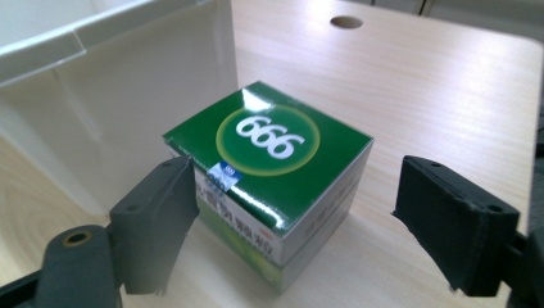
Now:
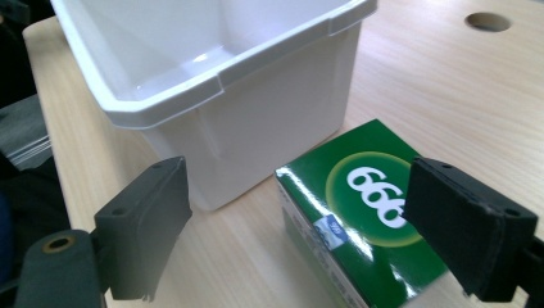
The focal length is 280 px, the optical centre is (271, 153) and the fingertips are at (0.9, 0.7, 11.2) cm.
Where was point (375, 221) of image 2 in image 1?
[265, 157]
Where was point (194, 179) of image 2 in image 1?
[72, 170]
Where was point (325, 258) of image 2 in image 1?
[226, 206]
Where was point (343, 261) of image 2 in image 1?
[239, 195]
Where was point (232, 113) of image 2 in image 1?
[106, 84]
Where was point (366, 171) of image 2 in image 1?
[253, 119]
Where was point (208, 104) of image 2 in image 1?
[68, 67]
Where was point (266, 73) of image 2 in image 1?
[137, 39]
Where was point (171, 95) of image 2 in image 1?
[11, 49]
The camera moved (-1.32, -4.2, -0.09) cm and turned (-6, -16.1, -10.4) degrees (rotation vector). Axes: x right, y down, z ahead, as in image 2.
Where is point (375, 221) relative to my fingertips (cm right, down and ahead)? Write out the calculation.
In image 1: (265, 157)
Lens distortion: small
Without the rotation = (265, 157) rotated by (6, 16.1, 10.4) degrees = (347, 133)
Parallax in y = 133 - 221 = -88 px
Pixels from centre = 133 - 153 = -20 px
Depth = (focal length * move down - pixels from centre * move ahead) / parallax = (280 * (-4.2) - (-20) * (-0.09)) / (-88) = (-1176 - 1.8) / (-88) = -1177.8 / (-88) = 13.4 cm
Right of the camera = (x - centre x) * depth / focal length = (375 - 271) * 13.4 / 280 = 5.0 cm
Down from the camera = (y - centre y) * depth / focal length = (221 - 153) * 13.4 / 280 = 3.3 cm
From the fingertips = (right, down, depth) - fingertips = (5.0, 3.3, 13.4) - (0.9, 0.7, 11.2) = (4.1, 2.6, 2.2) cm
Between the fingers? no
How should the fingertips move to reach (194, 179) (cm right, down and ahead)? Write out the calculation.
In image 1: (72, 170)
Lens distortion: small
Without the rotation = (72, 170) rotated by (6, 16.1, 10.4) degrees = (175, 115)
Parallax in y = 115 - 179 = -64 px
Pixels from centre = 115 - 153 = -38 px
Depth = (focal length * move down - pixels from centre * move ahead) / parallax = (280 * (-4.2) - (-38) * (-0.09)) / (-64) = (-1176 - 3.42) / (-64) = -1179.42 / (-64) = 18.4 cm
Right of the camera = (x - centre x) * depth / focal length = (194 - 271) * 18.4 / 280 = -5.1 cm
Down from the camera = (y - centre y) * depth / focal length = (179 - 153) * 18.4 / 280 = 1.7 cm
From the fingertips = (right, down, depth) - fingertips = (-5.1, 1.7, 18.4) - (0.9, 0.7, 11.2) = (-6.0, 1.0, 7.2) cm
Between the fingers? no
